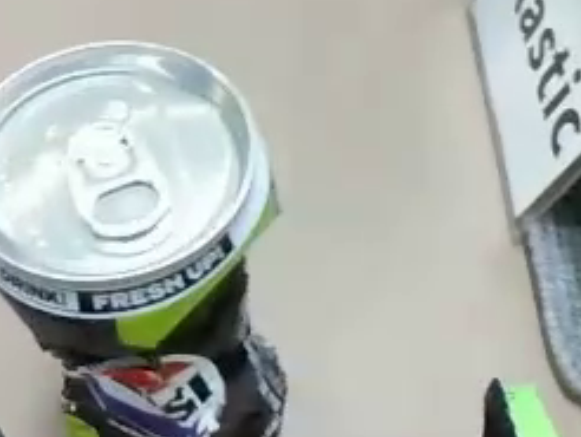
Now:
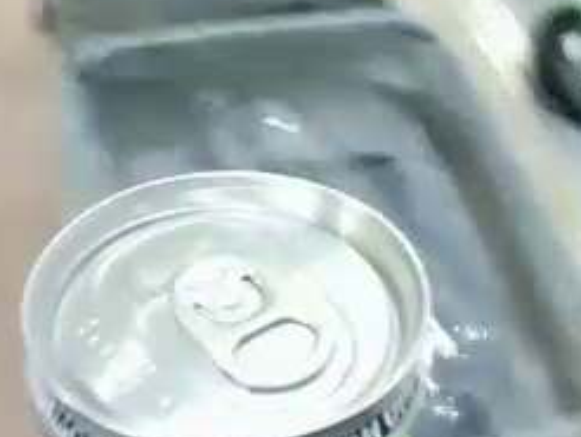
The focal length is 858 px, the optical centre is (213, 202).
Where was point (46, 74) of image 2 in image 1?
out of view
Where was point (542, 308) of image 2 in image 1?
out of view
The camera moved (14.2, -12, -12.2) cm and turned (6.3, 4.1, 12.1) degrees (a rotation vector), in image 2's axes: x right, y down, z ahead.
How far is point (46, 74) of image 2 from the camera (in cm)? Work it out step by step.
In image 1: out of view, so can't triangulate
Estimated depth ≈ 62.3 cm
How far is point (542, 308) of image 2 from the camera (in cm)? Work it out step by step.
In image 1: out of view, so can't triangulate
Estimated depth ≈ 37.8 cm
